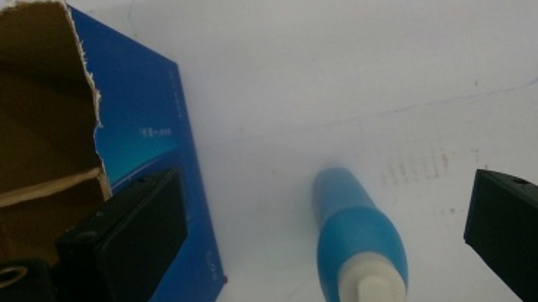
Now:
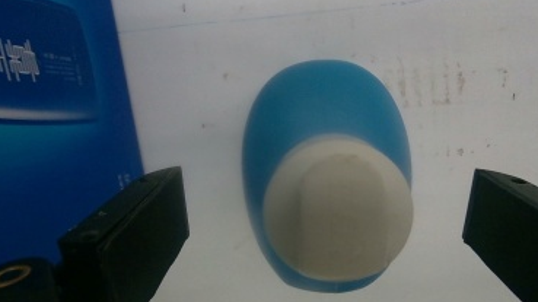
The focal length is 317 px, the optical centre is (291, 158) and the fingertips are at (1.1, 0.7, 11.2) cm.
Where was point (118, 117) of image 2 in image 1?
[201, 209]
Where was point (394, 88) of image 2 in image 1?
[396, 170]
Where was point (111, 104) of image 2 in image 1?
[197, 201]
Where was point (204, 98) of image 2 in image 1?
[260, 188]
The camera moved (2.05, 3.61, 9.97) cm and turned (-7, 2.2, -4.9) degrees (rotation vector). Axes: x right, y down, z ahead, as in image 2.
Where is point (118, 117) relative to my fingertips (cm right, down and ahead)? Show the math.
Same point in image 1: (201, 209)
Lens distortion: small
Corrected for the turn = (201, 209) rotated by (7, -2.2, 4.9) degrees = (186, 162)
Disparity in x = 186 - 118 = 68 px
Pixels from centre = 186 - 291 = -105 px
Depth = (focal length · move right - pixels from centre · move ahead) / disparity = (317 · 2.05 - (-105) · 9.97) / 68 = (649.85 - (-1046.85)) / 68 = 1696.7 / 68 = 25.0 cm
Right of the camera ≈ -13.8 cm
Down from the camera ≈ -3.3 cm
From the fingertips = (right, down, depth) - fingertips = (-13.8, -3.3, 25.0) - (1.1, 0.7, 11.2) = (-14.9, -4.0, 13.8) cm
Between the fingers? no
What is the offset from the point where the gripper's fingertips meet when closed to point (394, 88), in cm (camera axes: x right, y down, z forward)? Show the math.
Same point in image 1: (396, 170)
Lens distortion: small
Corrected for the turn = (396, 170) rotated by (7, -2.2, 4.9) degrees = (383, 140)
Disparity in y = 140 - 88 = 52 px
Pixels from centre = 140 - 158 = -18 px
Depth = (focal length · move down - pixels from centre · move ahead) / disparity = (317 · 3.61 - (-18) · 9.97) / 52 = (1144.37 - (-179.46)) / 52 = 1323.83 / 52 = 25.5 cm
Right of the camera = (x - centre x) · depth / focal length = (394 - 291) · 25.5 / 317 = 8.3 cm
Down from the camera = (y - centre y) · depth / focal length = (88 - 158) · 25.5 / 317 = -5.6 cm
From the fingertips = (right, down, depth) - fingertips = (8.3, -5.6, 25.5) - (1.1, 0.7, 11.2) = (7.2, -6.3, 14.3) cm
Between the fingers? no
